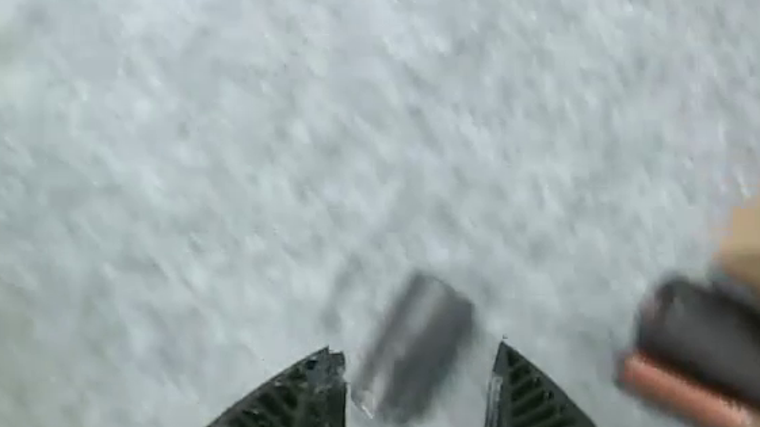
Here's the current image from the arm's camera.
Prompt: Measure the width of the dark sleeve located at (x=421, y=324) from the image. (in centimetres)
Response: 2.1cm.

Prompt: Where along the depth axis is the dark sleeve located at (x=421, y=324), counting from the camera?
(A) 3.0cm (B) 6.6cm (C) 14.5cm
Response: C

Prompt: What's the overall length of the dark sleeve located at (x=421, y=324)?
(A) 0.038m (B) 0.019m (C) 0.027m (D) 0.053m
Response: A

